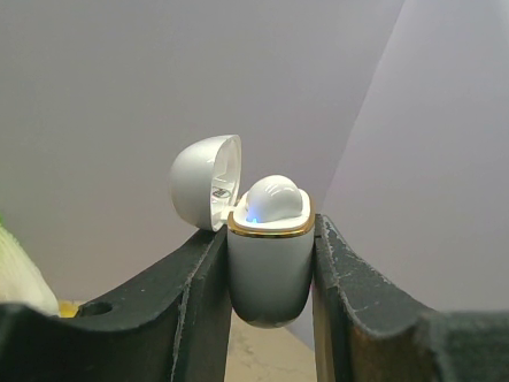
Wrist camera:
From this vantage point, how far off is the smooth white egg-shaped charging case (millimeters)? 112 millimetres.
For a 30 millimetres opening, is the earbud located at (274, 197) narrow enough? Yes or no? Yes.
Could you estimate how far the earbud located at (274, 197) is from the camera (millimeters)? 115 millimetres.
